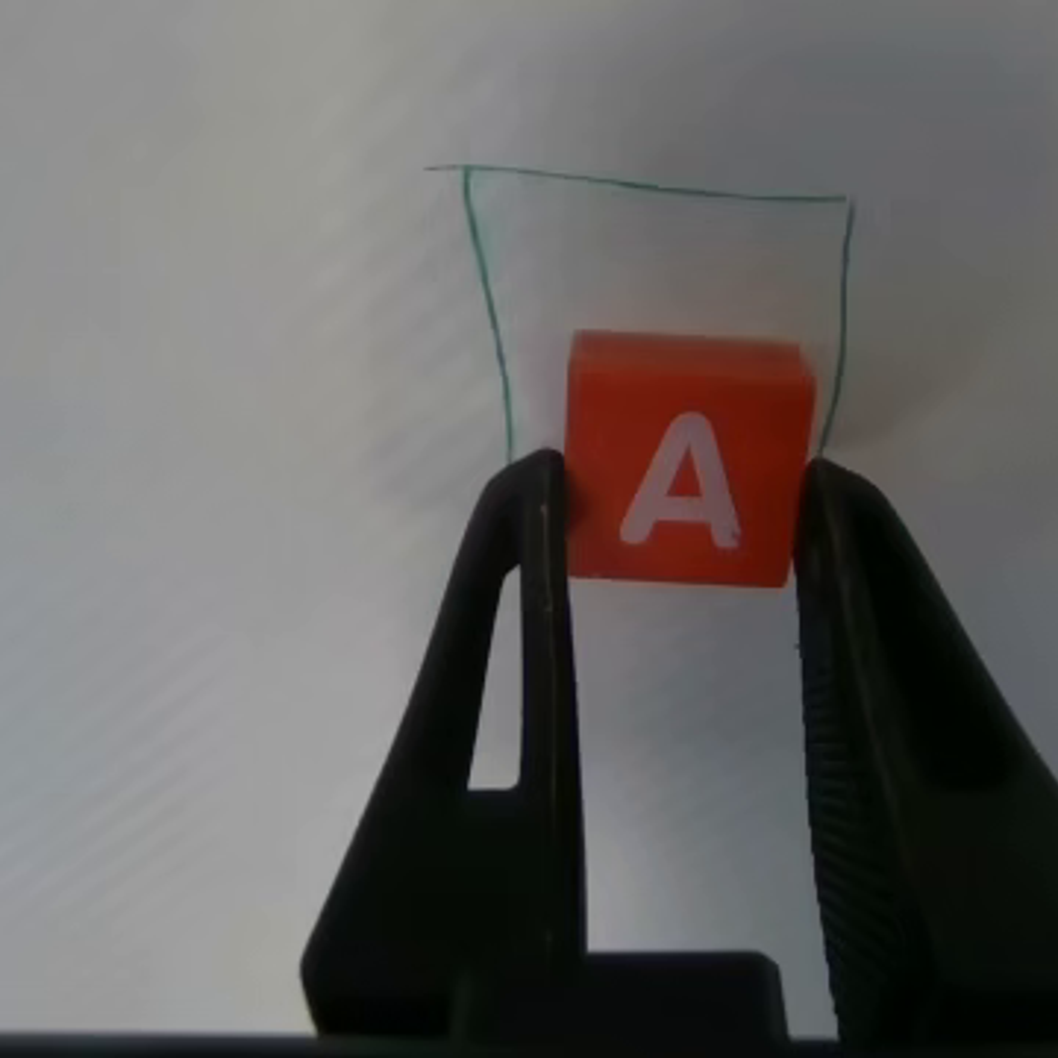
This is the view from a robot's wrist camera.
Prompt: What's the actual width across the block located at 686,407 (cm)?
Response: That'd be about 2.8 centimeters.

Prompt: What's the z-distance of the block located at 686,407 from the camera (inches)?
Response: Roughly 4.3 inches from the viewpoint.

